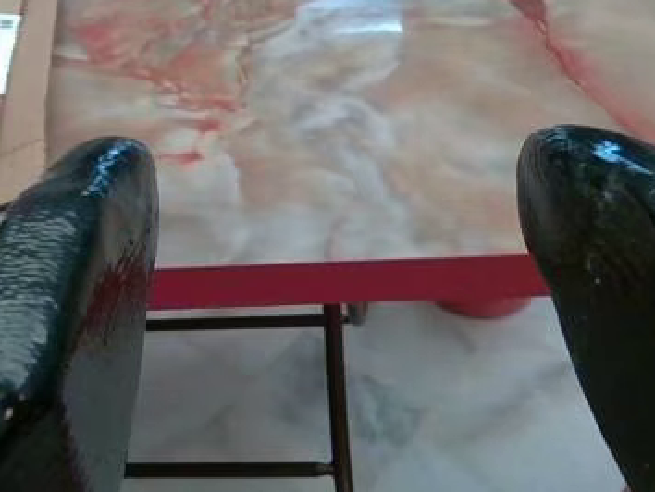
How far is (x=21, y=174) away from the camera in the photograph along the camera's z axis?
10.66 inches

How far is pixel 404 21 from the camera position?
36.1cm

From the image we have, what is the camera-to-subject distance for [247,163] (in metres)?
0.28

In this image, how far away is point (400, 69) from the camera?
0.33m

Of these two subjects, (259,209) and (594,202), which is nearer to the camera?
(594,202)

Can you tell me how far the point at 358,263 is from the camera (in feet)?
0.75

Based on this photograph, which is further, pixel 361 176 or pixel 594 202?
pixel 361 176

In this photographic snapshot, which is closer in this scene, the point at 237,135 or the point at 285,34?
the point at 237,135

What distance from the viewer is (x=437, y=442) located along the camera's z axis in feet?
3.60

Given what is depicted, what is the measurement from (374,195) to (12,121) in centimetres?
16.1

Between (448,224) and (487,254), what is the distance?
1.6 cm

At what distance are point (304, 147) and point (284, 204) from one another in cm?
3.9

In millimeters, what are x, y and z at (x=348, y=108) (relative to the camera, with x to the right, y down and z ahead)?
(8, -56, 305)

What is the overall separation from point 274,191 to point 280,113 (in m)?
0.06

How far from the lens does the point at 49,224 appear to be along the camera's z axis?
6.6 centimetres

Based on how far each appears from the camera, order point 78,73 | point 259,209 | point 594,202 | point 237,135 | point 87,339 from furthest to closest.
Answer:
point 78,73 → point 237,135 → point 259,209 → point 594,202 → point 87,339

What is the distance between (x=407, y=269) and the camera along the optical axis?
231mm

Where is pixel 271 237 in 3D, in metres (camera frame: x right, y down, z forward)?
(-0.018, -0.002, 0.236)

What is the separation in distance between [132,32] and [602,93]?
22.4 cm

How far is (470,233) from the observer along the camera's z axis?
0.23 m

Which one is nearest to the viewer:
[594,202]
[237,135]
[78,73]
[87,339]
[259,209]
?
[87,339]

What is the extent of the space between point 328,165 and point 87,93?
0.13 metres

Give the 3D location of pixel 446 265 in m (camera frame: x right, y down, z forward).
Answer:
(0.036, 0.006, 0.230)
